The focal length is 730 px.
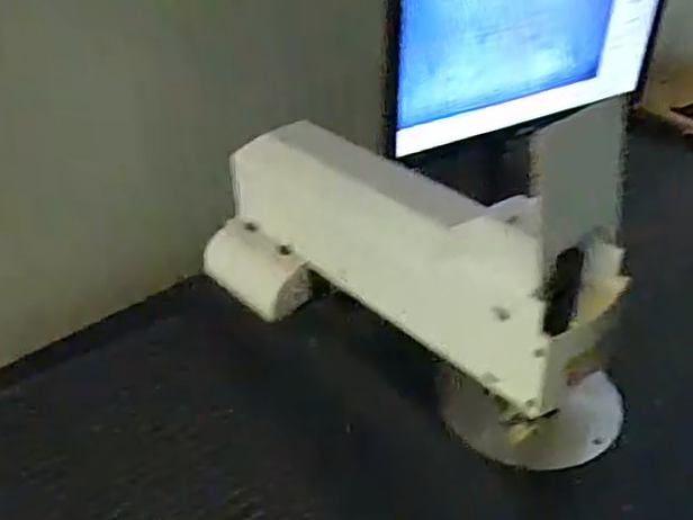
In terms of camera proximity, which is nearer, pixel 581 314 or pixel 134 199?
pixel 581 314

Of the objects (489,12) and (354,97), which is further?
(354,97)

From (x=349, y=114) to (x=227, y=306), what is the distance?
0.506 meters

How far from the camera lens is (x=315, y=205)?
810 mm

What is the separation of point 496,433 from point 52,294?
70.3 centimetres

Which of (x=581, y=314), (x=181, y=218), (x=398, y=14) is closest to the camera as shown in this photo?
(x=581, y=314)

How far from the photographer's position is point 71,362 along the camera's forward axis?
80.2 cm

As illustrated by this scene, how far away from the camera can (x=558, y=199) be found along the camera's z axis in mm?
589

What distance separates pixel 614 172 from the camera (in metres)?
0.632

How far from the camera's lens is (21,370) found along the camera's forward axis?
0.792 meters

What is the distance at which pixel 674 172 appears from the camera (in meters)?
1.305

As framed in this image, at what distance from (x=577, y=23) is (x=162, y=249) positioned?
2.275ft

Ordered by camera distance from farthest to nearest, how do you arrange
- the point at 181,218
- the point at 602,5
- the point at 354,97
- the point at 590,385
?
the point at 354,97, the point at 181,218, the point at 602,5, the point at 590,385

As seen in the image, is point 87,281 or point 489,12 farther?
point 87,281

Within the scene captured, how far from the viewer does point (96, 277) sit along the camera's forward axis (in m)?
1.113

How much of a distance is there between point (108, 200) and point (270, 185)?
0.355 metres

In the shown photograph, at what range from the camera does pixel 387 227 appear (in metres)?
0.729

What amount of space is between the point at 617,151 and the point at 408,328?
26.2 cm

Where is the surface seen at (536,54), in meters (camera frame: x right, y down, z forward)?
(0.258, -0.279, 0.991)

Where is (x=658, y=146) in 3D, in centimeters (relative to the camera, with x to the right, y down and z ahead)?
(56.2, -20.4, 131.1)

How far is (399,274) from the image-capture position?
73.5cm

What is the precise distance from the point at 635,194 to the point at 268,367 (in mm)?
879

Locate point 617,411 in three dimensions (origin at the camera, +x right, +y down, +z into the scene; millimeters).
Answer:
(273, 153, 736)
